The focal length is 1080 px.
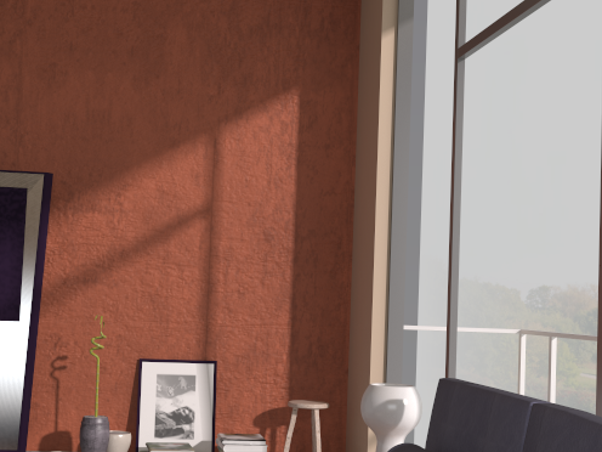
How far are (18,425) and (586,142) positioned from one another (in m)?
18.7

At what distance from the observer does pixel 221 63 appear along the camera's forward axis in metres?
6.54

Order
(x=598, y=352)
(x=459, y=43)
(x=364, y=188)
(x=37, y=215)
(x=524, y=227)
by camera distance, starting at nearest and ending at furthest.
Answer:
(x=598, y=352), (x=459, y=43), (x=37, y=215), (x=364, y=188), (x=524, y=227)

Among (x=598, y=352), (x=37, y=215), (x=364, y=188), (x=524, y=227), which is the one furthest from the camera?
(x=524, y=227)

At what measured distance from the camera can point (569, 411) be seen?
2.61m

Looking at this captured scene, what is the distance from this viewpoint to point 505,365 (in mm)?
23103

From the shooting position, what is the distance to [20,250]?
5867mm

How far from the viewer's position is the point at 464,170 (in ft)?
78.5

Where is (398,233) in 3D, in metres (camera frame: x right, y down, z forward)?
(0.55, 0.04, 6.03)

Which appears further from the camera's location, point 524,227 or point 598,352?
point 524,227

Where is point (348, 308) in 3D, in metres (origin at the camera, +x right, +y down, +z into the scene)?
(0.29, 0.50, 6.58)

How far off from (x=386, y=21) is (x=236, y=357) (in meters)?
2.16

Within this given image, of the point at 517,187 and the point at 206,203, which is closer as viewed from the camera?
the point at 206,203

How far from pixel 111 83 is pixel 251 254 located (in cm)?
133

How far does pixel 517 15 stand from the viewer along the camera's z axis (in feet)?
14.3

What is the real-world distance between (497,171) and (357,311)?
58.1 feet

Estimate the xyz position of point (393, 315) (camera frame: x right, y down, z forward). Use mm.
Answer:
(517, 497, 5996)

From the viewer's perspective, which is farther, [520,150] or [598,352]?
[520,150]

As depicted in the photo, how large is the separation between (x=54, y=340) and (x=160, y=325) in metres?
0.63

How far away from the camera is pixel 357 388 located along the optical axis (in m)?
6.28

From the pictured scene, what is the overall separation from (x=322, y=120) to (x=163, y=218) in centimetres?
114

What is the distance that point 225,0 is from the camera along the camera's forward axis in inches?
259

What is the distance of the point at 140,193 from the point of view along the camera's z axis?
252 inches
